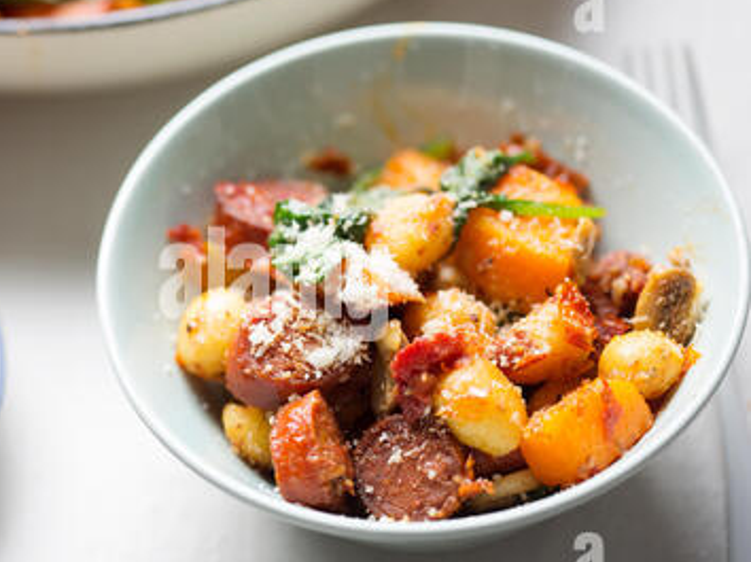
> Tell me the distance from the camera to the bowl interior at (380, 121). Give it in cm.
49.4 centimetres
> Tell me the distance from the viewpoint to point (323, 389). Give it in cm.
42.8 centimetres
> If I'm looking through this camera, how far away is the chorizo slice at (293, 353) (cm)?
42.3 centimetres
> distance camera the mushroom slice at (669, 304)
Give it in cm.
43.5 centimetres
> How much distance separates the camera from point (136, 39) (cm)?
50.7 centimetres
